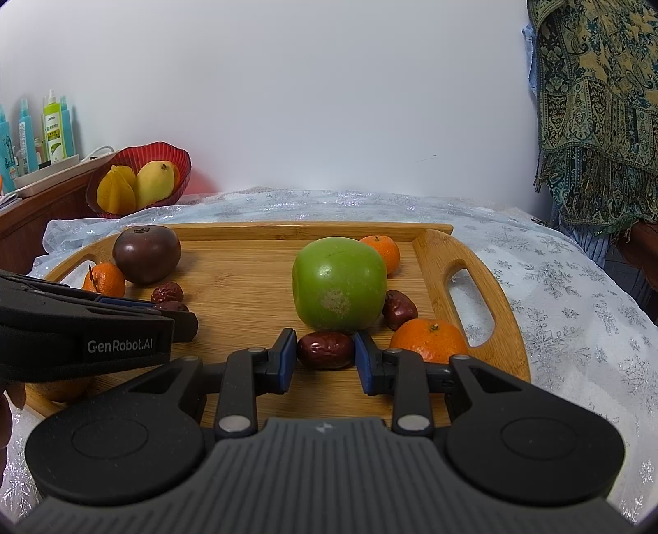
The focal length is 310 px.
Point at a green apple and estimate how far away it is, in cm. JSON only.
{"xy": [339, 275], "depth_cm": 15.7}
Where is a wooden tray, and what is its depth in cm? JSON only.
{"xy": [234, 269], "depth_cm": 26.0}
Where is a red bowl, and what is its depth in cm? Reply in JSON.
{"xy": [133, 156], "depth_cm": 54.3}
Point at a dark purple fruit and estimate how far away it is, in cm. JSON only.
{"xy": [147, 253], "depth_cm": 22.1}
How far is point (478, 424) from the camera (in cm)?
5.3
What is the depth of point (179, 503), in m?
0.03
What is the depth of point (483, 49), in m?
0.43
